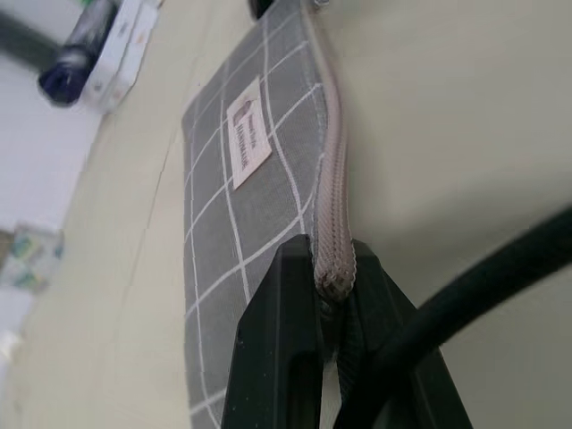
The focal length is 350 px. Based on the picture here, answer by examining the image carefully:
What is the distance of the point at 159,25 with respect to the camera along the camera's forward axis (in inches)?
20.37

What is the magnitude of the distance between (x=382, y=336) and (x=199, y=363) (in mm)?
95

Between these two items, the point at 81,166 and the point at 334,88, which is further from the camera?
the point at 81,166

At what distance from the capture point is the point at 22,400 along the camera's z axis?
0.35 m

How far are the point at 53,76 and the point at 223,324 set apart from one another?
0.52 m

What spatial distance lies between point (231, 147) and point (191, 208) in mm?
40

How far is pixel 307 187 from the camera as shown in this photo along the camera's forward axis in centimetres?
11.0

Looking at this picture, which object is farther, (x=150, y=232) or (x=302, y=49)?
(x=150, y=232)

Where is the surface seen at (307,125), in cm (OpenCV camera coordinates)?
(0.8, -3.2, 12.3)

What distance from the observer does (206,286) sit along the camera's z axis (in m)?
0.14

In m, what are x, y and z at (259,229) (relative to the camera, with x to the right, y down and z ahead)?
(-0.009, 0.005, 0.126)

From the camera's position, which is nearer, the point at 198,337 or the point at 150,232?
the point at 198,337

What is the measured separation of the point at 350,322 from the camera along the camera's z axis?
0.07 metres

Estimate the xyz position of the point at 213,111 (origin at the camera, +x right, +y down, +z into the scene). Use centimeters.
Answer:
(-4.1, -5.9, 19.9)

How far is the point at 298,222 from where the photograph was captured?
0.11 meters

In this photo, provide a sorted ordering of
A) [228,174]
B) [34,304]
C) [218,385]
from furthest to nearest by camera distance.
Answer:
[34,304] > [228,174] > [218,385]

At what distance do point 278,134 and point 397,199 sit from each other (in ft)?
0.17

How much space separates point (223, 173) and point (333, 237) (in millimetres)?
95

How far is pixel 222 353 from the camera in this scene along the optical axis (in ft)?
0.40

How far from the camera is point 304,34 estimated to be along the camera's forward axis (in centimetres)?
15.4

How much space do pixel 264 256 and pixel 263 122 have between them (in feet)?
0.20

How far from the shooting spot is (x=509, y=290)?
57 millimetres

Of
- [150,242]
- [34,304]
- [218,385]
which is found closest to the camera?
[218,385]
